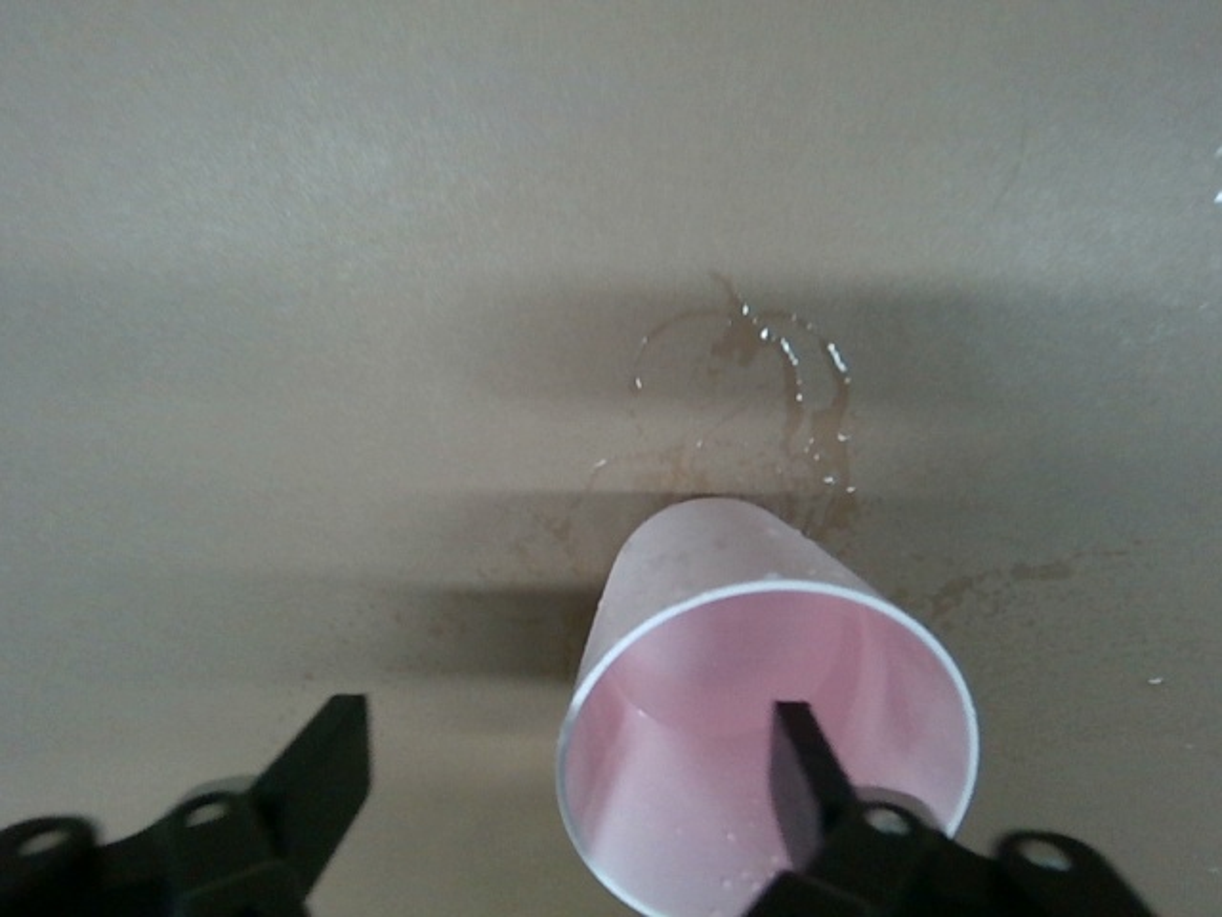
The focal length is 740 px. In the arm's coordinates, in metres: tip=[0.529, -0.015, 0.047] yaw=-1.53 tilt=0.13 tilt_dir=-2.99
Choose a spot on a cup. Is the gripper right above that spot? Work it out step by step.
Cup: at (728, 616)
Where the gripper would land: (570, 746)
Error right in the image: about 0.044 m
Error up in the image: about 0.006 m
Image right, in the arm's axes = (cos(yaw), sin(yaw)) = (cos(-1.53), sin(-1.53)) = (0.041, -0.999)
Image up, in the arm's axes = (-sin(yaw), cos(yaw)) = (0.999, 0.041)
Move = error right * image right + error up * image up = 0.044 * (0.041, -0.999) + 0.006 * (0.999, 0.041) = (0.008, -0.044) m
New position = tip + move = (0.529, -0.015) + (0.008, -0.044) = (0.537, -0.059) m
Distance to move = sqrt(0.008^2 + (-0.044)^2) = 0.045 m
Lined up (within 0.02 m)? 0.045 >= 0.02, so no
